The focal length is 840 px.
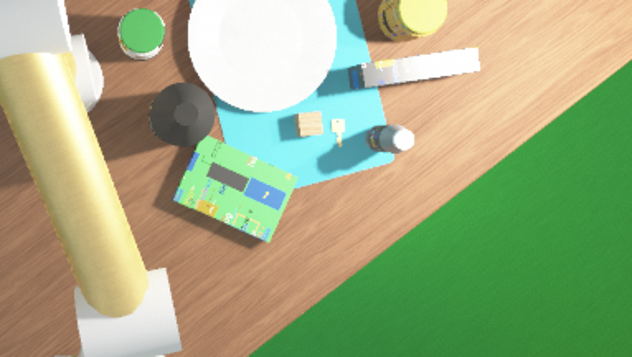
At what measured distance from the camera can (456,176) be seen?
1.465 m

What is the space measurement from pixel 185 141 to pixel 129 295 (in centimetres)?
28.7

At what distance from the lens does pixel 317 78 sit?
137.9 cm

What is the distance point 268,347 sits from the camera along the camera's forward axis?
2.134 meters

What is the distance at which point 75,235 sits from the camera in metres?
0.840

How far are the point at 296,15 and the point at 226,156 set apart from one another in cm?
26.1

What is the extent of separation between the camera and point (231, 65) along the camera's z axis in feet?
4.474

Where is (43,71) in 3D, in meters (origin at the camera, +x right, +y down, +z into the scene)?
(-0.253, -0.099, 0.756)

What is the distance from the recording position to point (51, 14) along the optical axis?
71.9 centimetres

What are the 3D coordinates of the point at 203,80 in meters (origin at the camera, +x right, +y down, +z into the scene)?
(-0.182, -0.159, 1.336)

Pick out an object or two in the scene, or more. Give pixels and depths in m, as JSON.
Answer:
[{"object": "box", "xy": [413, 68], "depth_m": 1.343}, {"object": "bottle", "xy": [388, 139], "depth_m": 1.315}]

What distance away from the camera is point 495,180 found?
88.06 inches

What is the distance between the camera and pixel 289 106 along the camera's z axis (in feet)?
4.491
